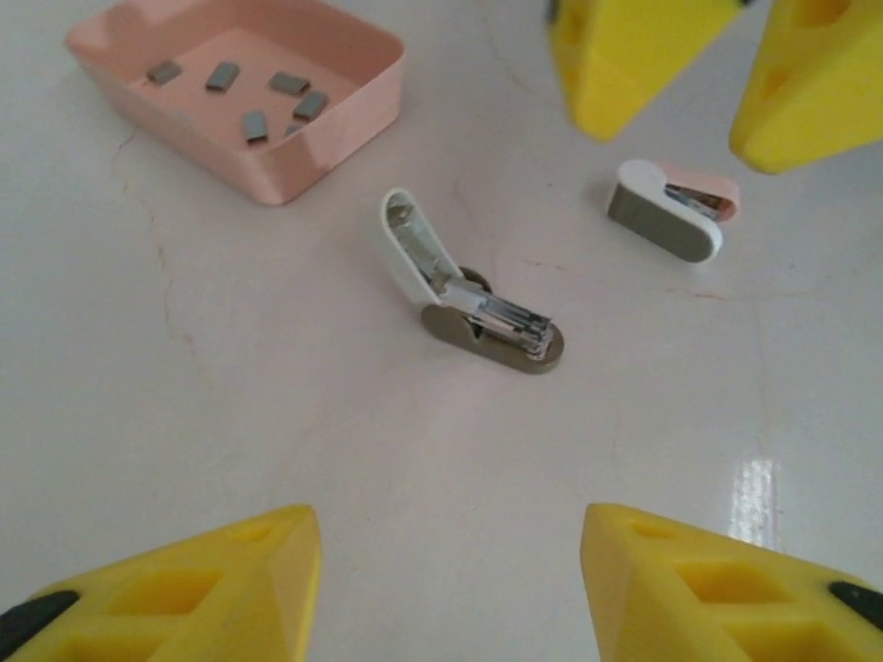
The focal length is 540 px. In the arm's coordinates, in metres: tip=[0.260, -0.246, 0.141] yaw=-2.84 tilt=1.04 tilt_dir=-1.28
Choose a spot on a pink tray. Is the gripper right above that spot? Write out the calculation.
Pink tray: at (301, 37)
Where the gripper would land: (452, 617)
Offset right in the image ≈ -0.098 m
Offset up in the image ≈ 0.352 m
Image right, in the arm's axes = (cos(yaw), sin(yaw)) = (cos(-2.84), sin(-2.84)) = (-0.955, -0.297)
Image up, in the arm's axes = (-sin(yaw), cos(yaw)) = (0.297, -0.955)
Move = offset right · image right + offset up · image up = -0.098 · (-0.955, -0.297) + 0.352 · (0.297, -0.955) = (0.198, -0.307) m
Goal = tip + move = (0.260, -0.246) + (0.198, -0.307) = (0.458, -0.553) m
Distance to move = √(0.198² + (-0.307)²) = 0.365 m
Lined up (within 0.02 m)? 0.365 ≥ 0.02, so no
